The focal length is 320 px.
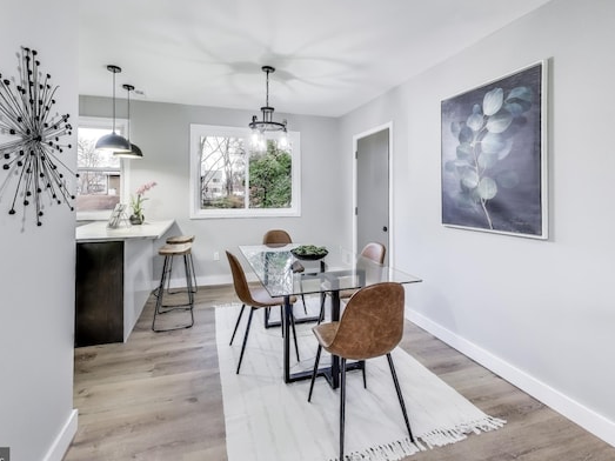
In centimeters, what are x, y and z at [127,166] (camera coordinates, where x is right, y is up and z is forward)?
(-239, 86, 426)

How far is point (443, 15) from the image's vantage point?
7.32 ft

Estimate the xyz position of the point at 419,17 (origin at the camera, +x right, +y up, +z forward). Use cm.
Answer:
(78, 150, 225)

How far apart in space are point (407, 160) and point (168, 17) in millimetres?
2484

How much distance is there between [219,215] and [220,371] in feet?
8.74

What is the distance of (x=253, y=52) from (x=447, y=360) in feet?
10.1

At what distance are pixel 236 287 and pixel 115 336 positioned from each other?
1.33 m

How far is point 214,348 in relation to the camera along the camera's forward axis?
111 inches

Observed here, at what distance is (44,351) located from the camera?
1.46 metres

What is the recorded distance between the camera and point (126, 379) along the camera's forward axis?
7.67ft

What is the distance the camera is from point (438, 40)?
8.45 feet

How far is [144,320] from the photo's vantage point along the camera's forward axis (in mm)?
3417

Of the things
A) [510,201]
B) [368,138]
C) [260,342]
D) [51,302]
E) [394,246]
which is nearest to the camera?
[51,302]

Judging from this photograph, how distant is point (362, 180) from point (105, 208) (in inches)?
139

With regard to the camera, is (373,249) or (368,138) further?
(368,138)

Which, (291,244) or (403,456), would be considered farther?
(291,244)

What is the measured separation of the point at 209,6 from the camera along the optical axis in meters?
2.11

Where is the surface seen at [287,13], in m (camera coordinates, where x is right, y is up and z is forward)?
(-0.14, 1.50, 2.20)

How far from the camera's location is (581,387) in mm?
1953

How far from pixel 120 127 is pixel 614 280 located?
16.6 feet

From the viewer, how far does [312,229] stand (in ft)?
17.1

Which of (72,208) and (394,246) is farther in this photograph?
(394,246)

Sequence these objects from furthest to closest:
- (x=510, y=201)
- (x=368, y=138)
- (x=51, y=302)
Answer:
(x=368, y=138), (x=510, y=201), (x=51, y=302)
